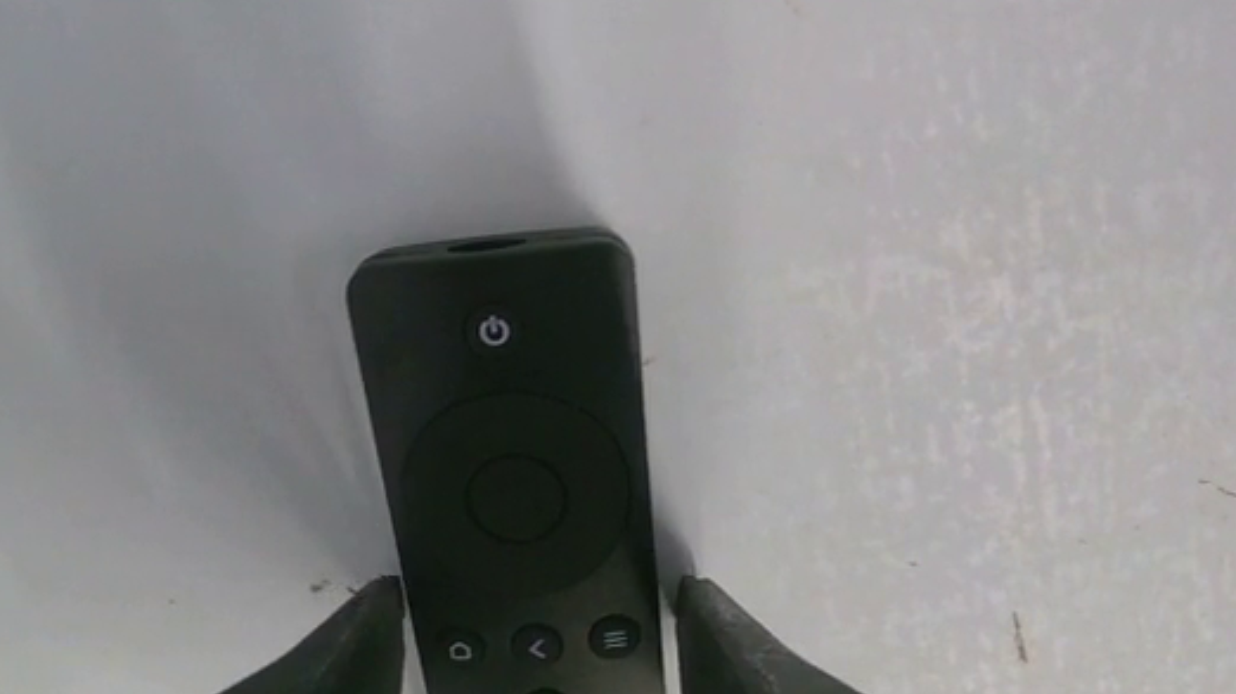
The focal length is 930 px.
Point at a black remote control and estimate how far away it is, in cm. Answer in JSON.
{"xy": [500, 339], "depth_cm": 11.9}
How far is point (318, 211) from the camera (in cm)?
12.3
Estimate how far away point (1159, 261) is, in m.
0.12
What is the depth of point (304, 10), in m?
0.11
